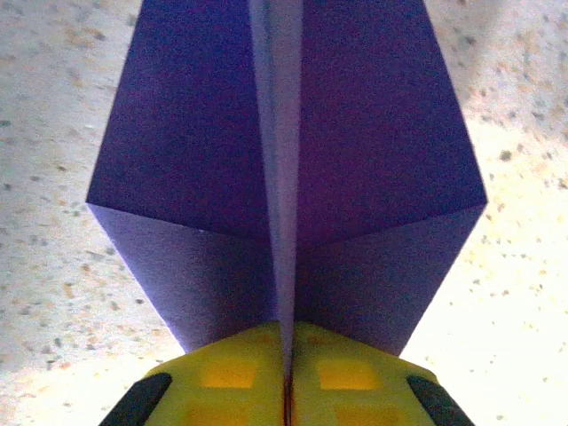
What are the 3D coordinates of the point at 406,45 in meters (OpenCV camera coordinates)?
(0.026, -0.036, 0.073)

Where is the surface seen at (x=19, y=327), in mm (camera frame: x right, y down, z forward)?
(-74, 32, 96)

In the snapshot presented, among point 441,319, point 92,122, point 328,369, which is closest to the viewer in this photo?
point 328,369

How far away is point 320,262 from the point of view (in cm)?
7.3

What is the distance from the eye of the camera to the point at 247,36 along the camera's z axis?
0.251 ft

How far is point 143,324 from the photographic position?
0.330 ft

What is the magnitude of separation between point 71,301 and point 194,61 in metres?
0.074

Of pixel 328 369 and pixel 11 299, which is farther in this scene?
pixel 11 299

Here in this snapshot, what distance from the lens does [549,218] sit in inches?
4.50

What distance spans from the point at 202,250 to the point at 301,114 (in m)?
0.036

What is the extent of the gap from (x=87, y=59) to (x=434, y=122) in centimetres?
8.4

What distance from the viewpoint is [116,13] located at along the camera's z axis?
0.084 metres

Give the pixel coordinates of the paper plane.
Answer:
(284, 177)

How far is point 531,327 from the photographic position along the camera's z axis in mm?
122

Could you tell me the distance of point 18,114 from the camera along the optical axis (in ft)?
0.279

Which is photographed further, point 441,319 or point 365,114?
point 441,319

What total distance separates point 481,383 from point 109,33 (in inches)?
6.36

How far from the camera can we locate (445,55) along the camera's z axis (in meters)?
0.098
